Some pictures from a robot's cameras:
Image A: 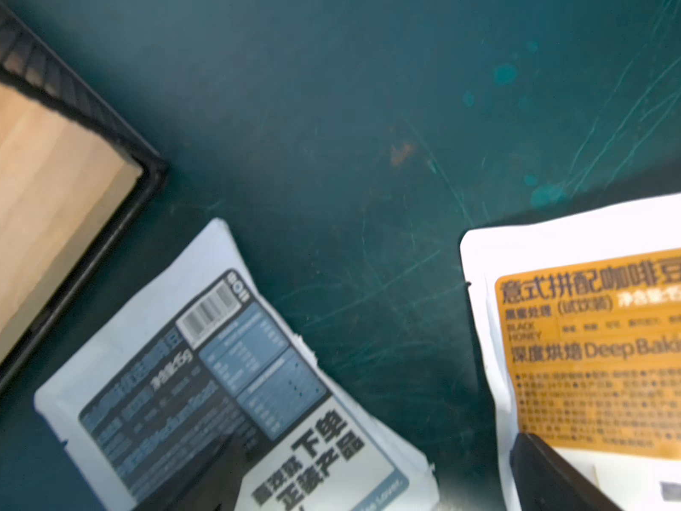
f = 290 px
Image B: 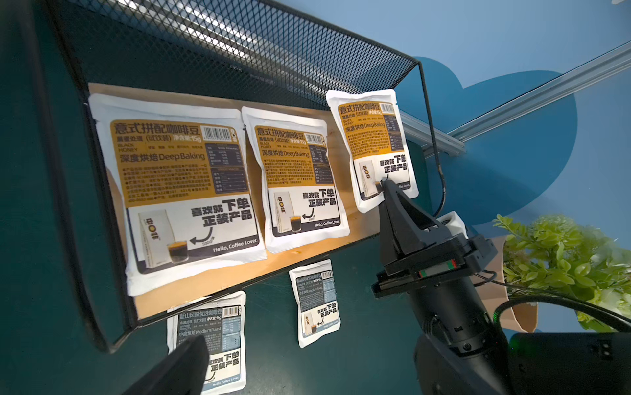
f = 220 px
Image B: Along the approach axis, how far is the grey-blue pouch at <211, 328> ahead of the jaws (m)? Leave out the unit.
0.130
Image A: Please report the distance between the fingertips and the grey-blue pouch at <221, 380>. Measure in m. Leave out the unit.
0.057
